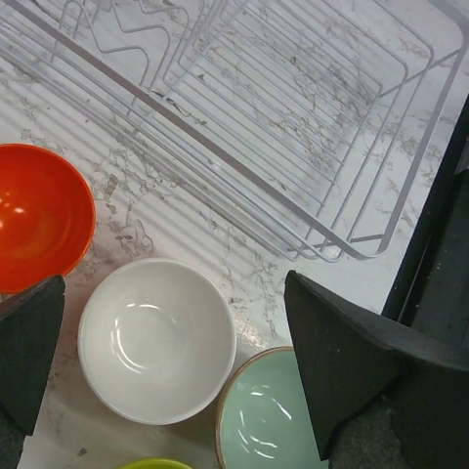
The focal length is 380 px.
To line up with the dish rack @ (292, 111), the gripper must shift right.
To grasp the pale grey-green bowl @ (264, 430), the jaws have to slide right.
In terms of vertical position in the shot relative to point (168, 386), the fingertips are further up.
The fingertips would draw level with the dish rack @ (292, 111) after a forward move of 31 centimeters.
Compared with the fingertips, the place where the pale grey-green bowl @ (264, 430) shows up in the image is lower.
